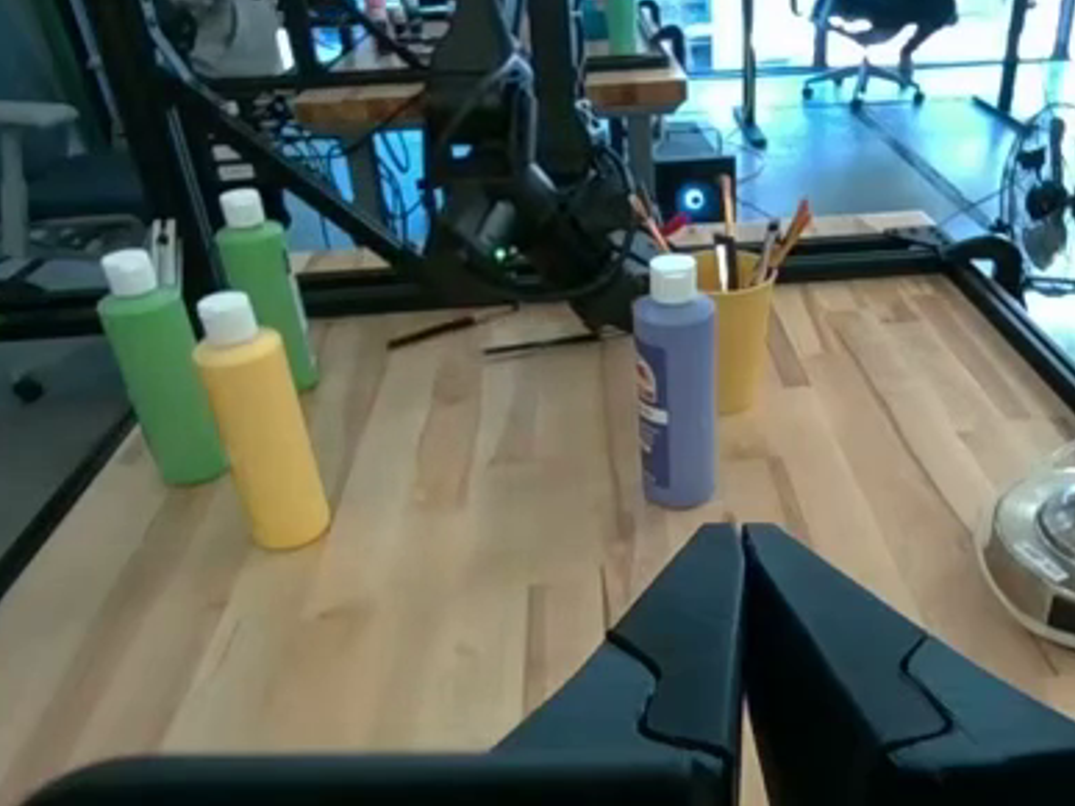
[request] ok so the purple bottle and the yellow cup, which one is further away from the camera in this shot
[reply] the yellow cup
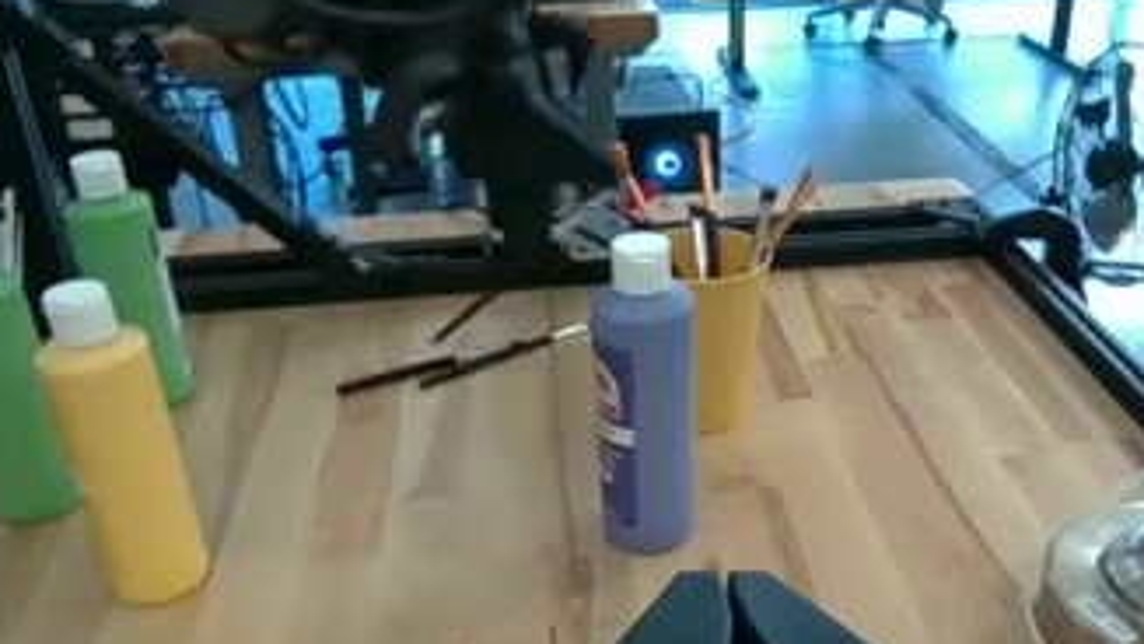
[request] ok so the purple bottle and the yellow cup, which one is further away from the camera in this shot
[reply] the yellow cup
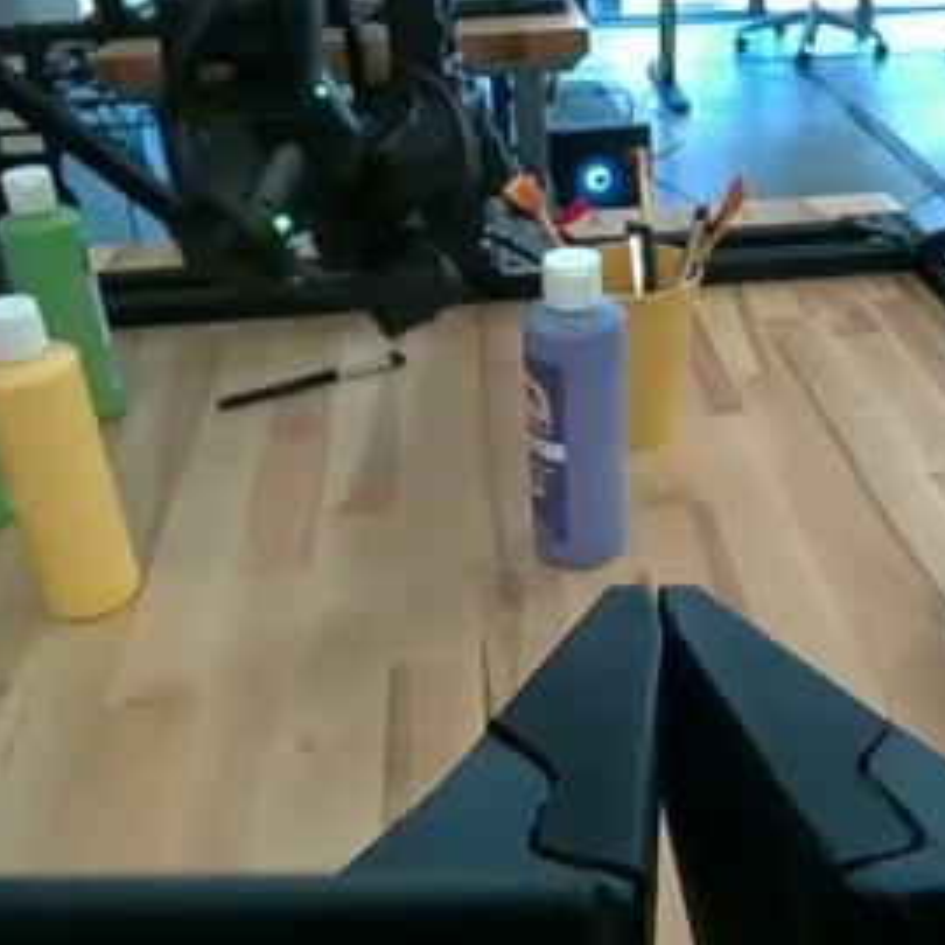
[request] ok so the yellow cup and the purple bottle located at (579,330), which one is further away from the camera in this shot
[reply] the yellow cup
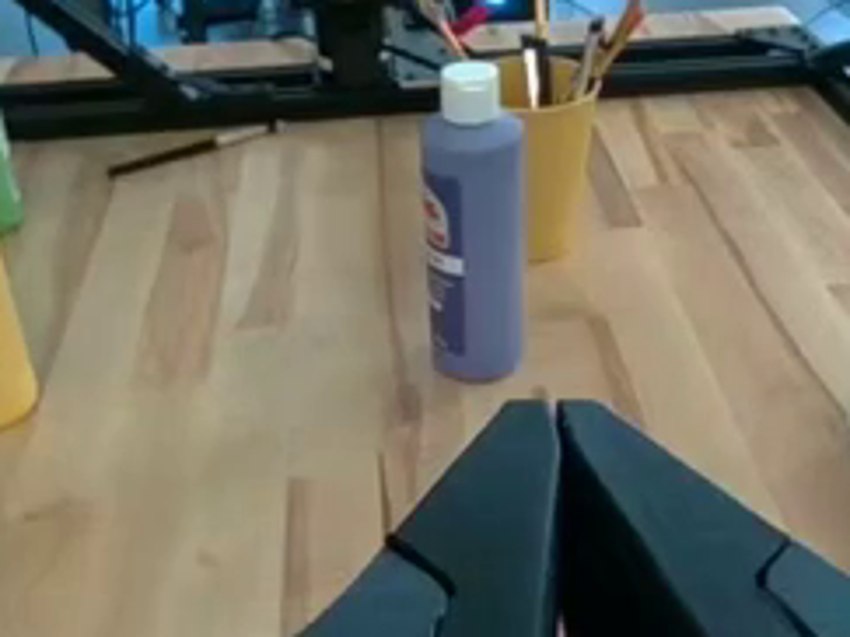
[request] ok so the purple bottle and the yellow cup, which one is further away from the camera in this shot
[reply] the yellow cup
